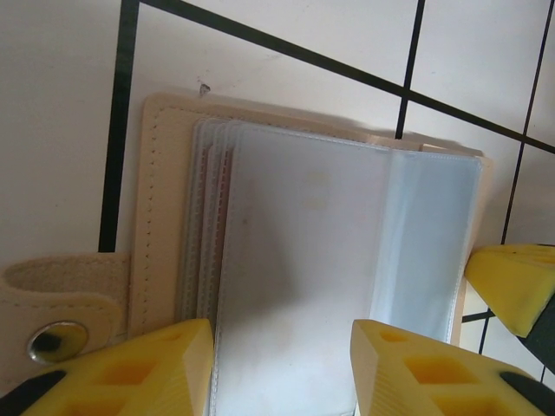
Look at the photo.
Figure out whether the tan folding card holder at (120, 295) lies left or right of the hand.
Left, that's it.
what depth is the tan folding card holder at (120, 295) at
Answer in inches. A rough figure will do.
Its depth is about 3 inches.
